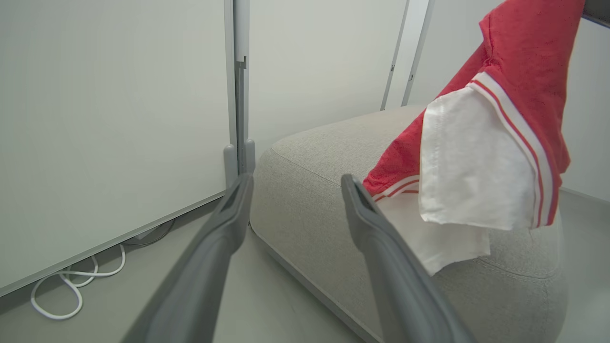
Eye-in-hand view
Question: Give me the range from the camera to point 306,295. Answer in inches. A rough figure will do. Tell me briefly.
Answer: Roughly 22 inches from the viewpoint.

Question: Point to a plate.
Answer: I don't see any plate in this image.

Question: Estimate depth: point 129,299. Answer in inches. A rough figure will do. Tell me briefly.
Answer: Roughly 20 inches from the viewpoint.

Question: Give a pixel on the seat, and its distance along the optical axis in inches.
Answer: 305,200, 17 inches

